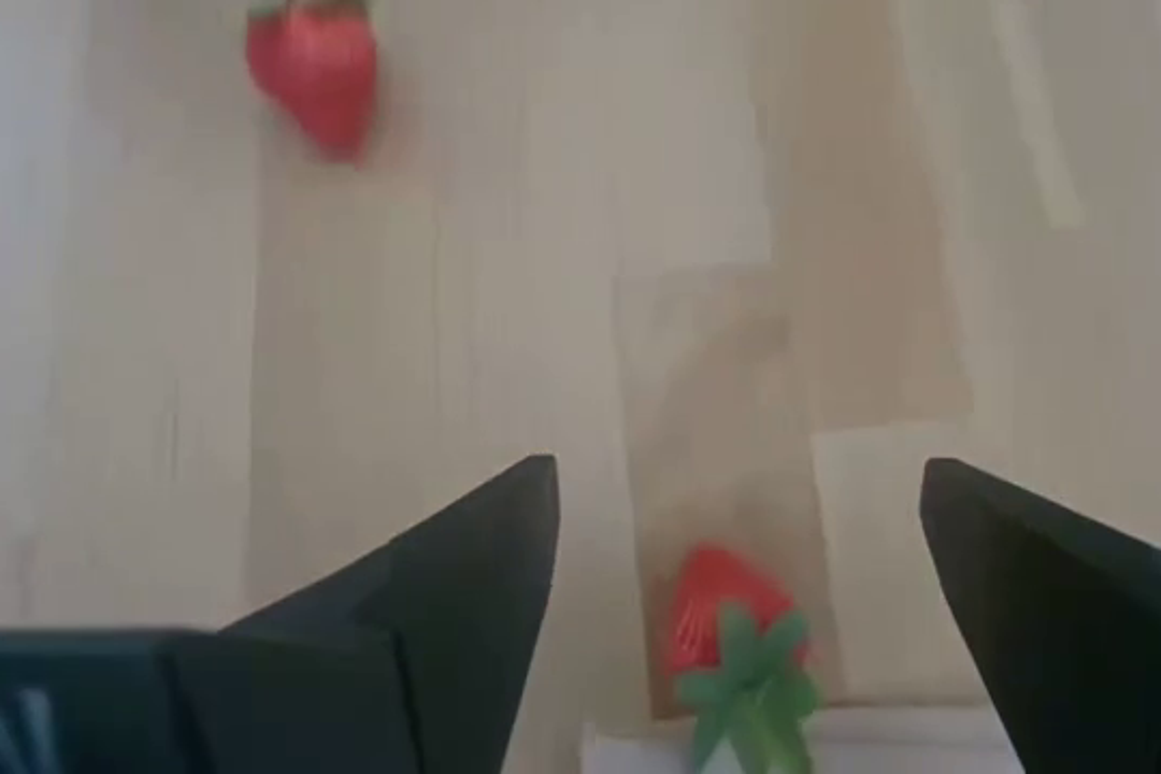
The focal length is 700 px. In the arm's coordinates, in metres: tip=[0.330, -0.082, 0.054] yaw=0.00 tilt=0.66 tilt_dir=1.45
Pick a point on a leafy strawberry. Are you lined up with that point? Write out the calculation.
Leafy strawberry: pixel (719, 626)
Spot straight below the gripper: (680, 532)
Gap right in the image ≈ 0.009 m
Gap up in the image ≈ -0.021 m
Image right, in the arm's axes = (cos(yaw), sin(yaw)) = (cos(0.00), sin(0.00)) = (1.000, 0.000)
Image up, in the arm's axes = (-sin(yaw), cos(yaw)) = (0.000, 1.000)
Move = gap right × image right + gap up × image up = 0.009 × (1.000, 0.000) + (-0.021) × (0.000, 1.000) = (0.009, -0.021) m
Target = tip + move = (0.330, -0.082) + (0.009, -0.021) = (0.339, -0.103) m
Length of the move = √(0.009² + (-0.021)²) = 0.023 m
Lined up (within 0.02 m)? 0.023 ≥ 0.02, so no
